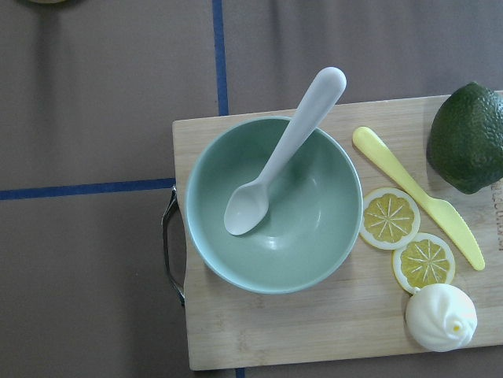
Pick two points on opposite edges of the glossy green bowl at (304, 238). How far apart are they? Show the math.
True size ≈ 13.5 cm
Edges: (273, 117), (273, 293)
Apparent size = 293 − 117 = 176 px
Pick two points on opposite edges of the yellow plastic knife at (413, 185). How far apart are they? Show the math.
True size ≈ 16.9 cm
Edges: (357, 128), (483, 257)
Apparent size = √((483 − 357)² + (257 − 128)²) = 180 px
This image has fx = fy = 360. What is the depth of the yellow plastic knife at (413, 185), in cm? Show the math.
Distance = focal length × true size ÷ apparent size = 360 × 16.9 ÷ 180 = 33.8 cm
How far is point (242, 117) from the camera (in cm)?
35.5
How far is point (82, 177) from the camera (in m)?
0.37
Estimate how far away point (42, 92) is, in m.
0.38
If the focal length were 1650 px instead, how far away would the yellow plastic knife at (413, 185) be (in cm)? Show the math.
Distance = focal length × true size ÷ apparent size = 1650 × 16.9 ÷ 180 = 154.9 cm
